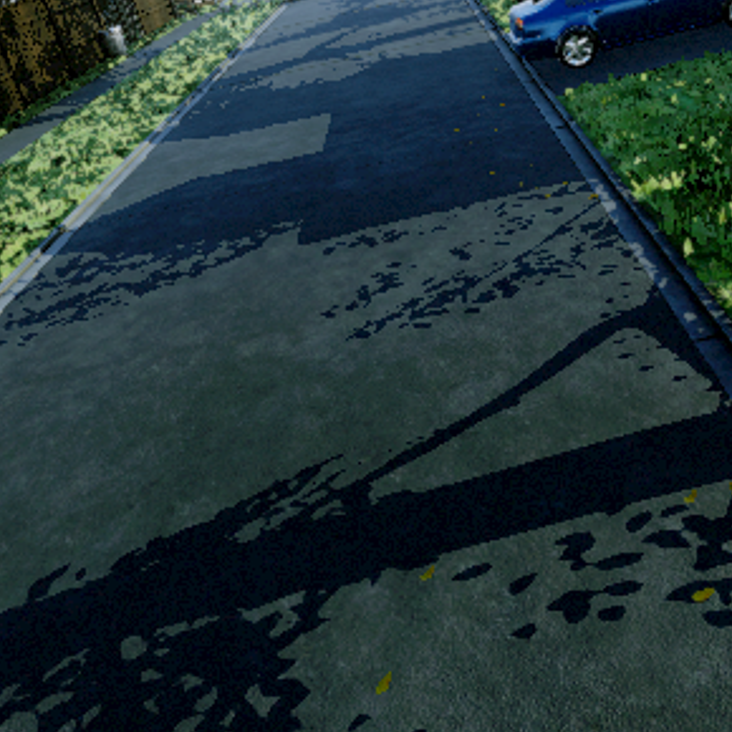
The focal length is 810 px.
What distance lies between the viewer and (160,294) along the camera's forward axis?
28.1ft

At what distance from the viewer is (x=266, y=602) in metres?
4.59

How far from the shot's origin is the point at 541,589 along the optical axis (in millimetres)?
4149

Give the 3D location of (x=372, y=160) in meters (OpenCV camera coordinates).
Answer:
(0.12, -2.86, 10.82)

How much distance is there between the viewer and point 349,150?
452 inches

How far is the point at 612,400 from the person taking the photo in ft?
17.1

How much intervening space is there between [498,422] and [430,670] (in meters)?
1.81

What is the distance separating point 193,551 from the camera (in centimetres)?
508

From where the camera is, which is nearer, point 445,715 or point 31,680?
point 445,715

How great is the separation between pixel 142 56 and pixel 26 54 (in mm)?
5090

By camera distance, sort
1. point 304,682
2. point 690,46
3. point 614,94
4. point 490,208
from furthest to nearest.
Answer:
point 690,46 > point 614,94 > point 490,208 > point 304,682

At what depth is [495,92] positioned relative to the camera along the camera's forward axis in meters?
12.5

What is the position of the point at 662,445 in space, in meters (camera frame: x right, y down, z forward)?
(1.77, 0.45, 4.75)

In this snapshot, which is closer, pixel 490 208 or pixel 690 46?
pixel 490 208

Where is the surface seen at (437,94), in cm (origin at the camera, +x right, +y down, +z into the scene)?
(125, -465, 1316)

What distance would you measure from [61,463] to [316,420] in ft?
6.30

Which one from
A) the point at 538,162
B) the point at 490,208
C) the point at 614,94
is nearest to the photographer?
the point at 490,208

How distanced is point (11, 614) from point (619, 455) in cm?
360

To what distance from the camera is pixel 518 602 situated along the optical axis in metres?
4.13

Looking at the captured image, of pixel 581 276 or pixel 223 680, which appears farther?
pixel 581 276

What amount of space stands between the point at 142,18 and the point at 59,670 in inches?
1151

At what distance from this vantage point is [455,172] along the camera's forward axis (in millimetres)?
9624

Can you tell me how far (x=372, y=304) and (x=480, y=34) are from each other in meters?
12.4
